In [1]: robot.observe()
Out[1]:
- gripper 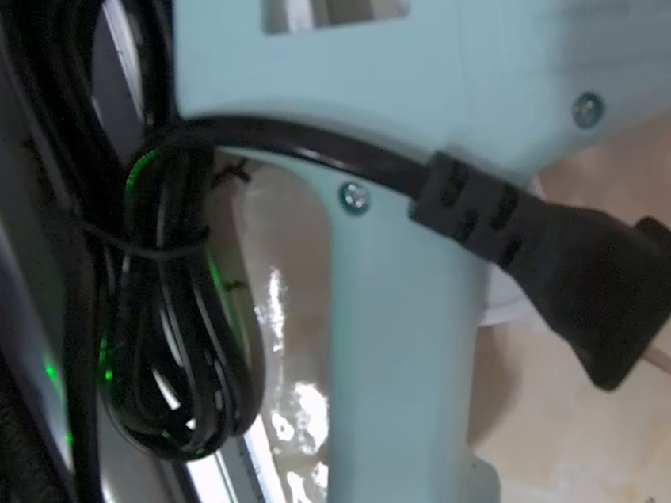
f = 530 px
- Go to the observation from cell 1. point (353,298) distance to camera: 3.5 inches.
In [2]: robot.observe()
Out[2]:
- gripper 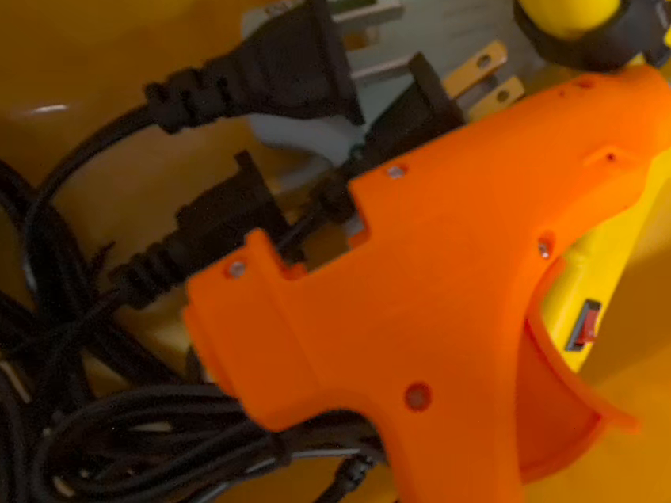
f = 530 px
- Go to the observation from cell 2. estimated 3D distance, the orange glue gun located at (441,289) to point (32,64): 4.3 inches.
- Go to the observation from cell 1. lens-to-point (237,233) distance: 4.8 inches.
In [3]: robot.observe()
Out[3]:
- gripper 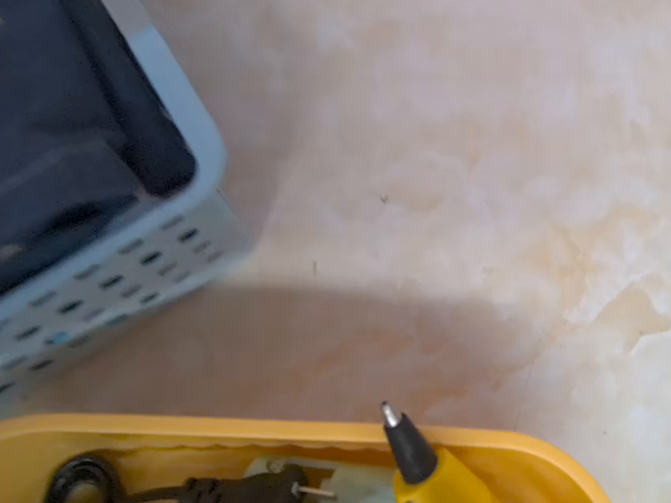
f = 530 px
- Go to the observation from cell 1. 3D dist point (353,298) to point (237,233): 1.5 inches.
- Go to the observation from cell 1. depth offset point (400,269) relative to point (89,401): -1.6 inches.
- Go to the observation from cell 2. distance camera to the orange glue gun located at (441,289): 3.6 inches.
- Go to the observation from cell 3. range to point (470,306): 10.1 inches.
